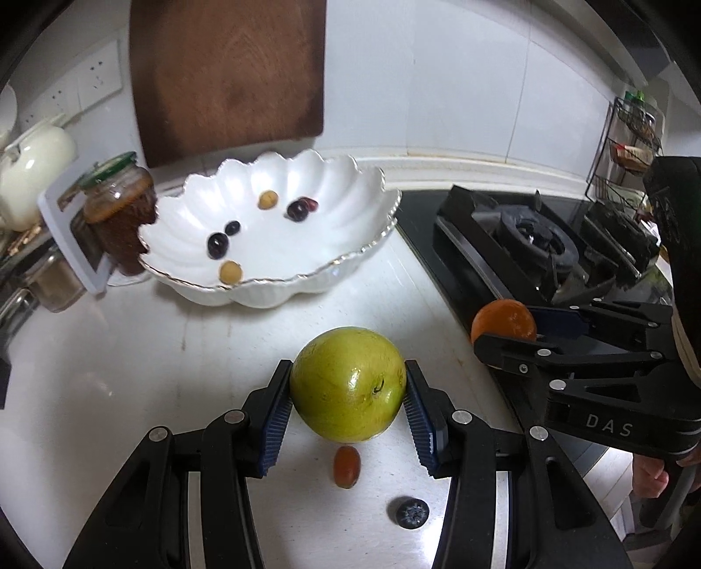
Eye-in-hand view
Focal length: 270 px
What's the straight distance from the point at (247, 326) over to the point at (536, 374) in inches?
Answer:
8.7
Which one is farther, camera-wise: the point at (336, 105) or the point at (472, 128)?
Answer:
point at (472, 128)
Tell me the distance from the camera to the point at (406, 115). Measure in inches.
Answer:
14.3
